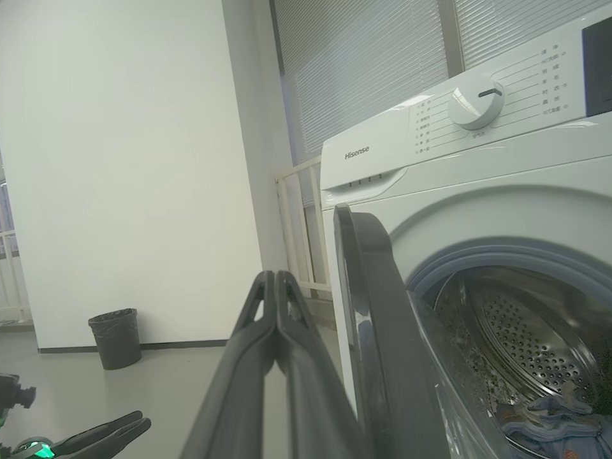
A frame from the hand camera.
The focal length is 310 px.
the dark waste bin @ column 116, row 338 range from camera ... 1.46m
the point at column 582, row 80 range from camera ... 0.30m
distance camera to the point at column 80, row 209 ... 1.73m
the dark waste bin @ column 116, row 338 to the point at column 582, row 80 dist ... 1.82m
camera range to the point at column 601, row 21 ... 0.29m
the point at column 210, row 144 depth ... 1.57m
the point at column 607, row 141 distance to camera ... 0.29m
